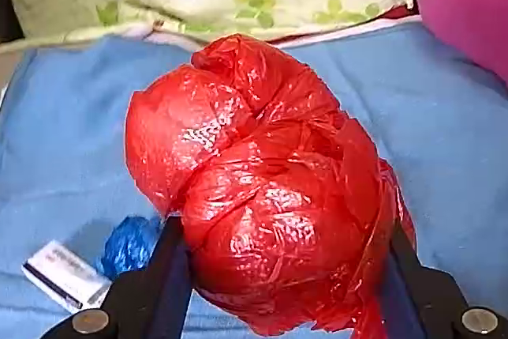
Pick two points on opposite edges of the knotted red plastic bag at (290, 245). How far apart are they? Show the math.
True span ≈ 5.3 cm
Edges: (212, 301), (394, 174)
Apparent span = √((394 - 212)² + (301 - 174)²) = 222 px
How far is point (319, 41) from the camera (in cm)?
79.2
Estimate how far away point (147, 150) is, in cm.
10.6
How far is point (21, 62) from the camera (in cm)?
71.1
